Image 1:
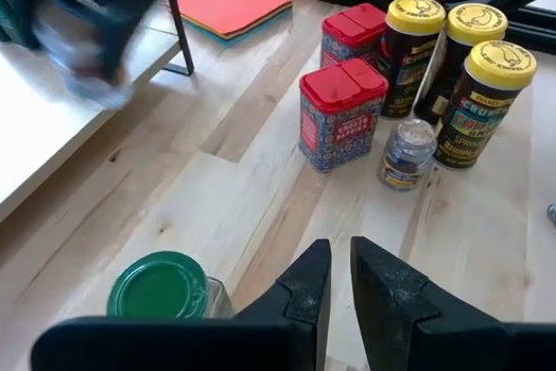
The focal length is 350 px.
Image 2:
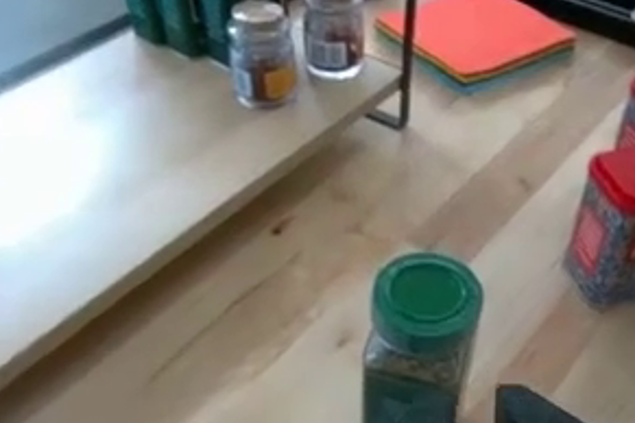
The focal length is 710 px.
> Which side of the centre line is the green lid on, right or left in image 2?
Right.
